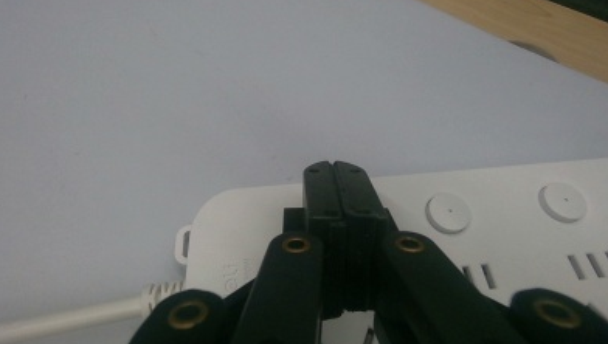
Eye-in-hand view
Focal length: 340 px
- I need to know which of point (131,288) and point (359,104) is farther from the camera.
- point (359,104)
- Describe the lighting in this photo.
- Dim and soft, without harsh shadows.
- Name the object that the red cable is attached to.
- The cable is white, not red; it's attached to a power strip.
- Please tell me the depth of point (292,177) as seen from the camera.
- 6.3 inches
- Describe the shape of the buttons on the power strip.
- The buttons are round, like short discs.
